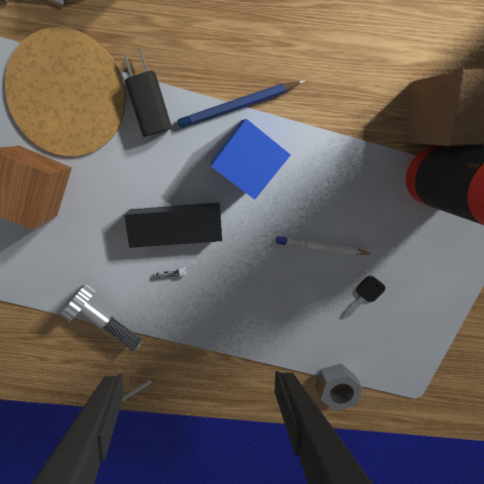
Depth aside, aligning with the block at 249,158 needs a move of 4 centimetres right and 9 centimetres up.
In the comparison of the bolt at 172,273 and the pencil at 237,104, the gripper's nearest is the bolt.
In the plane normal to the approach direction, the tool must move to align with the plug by 4 centimetres left and 13 centimetres up.
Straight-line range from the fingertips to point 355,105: 27 centimetres.
